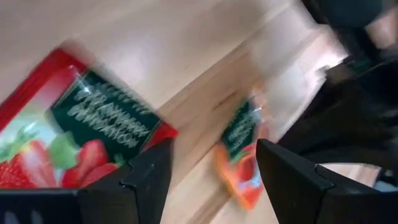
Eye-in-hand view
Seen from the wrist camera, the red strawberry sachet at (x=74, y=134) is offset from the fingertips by 2.4 in to the left.
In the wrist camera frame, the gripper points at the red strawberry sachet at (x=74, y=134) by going up.
